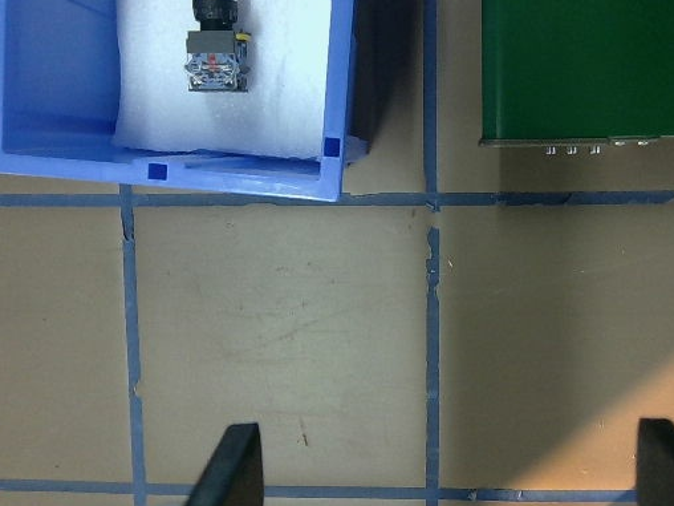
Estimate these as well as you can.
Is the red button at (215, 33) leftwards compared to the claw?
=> yep
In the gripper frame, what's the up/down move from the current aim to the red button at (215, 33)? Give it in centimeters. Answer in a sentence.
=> For the arm to point straight at the red button at (215, 33), its up/down shift in the gripper's own frame is 14.8 cm up.
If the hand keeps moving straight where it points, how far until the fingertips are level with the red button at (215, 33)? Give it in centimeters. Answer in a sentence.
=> The forward offset of the red button at (215, 33) from the gripper's fingertips along the tool axis is 26.6 cm.
